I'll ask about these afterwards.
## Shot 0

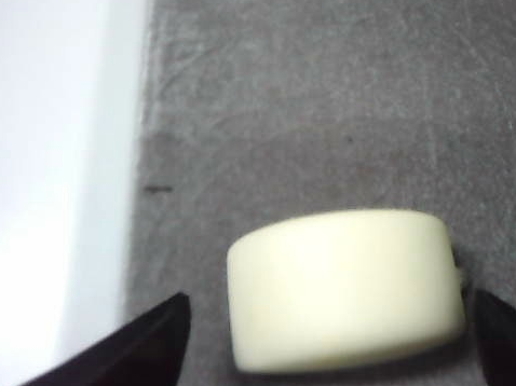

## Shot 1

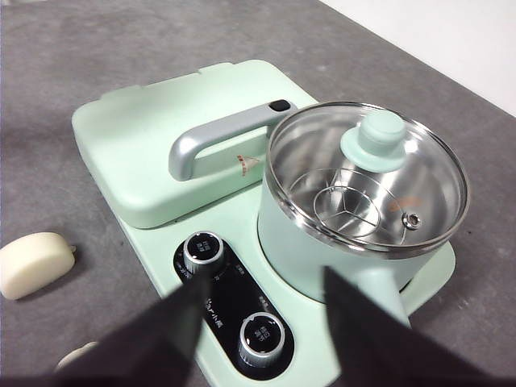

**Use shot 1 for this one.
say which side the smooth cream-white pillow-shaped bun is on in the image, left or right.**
Left

